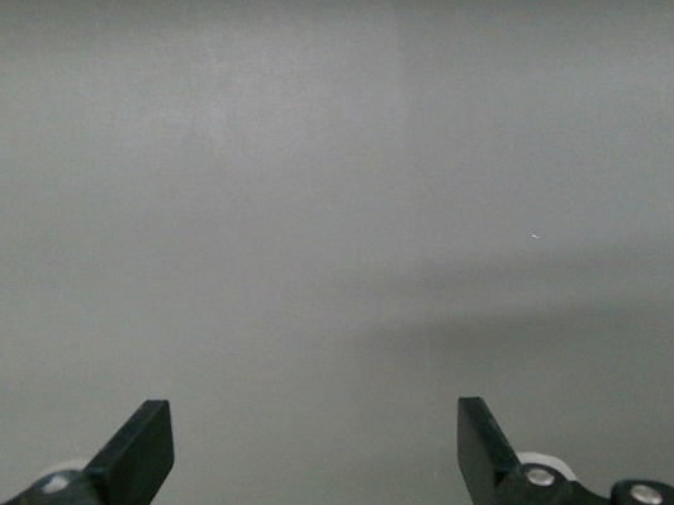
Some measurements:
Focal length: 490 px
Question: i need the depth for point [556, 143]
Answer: ~54.6 centimeters

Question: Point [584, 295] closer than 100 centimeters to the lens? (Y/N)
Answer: Y

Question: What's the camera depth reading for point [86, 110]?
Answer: ~55.7 centimeters

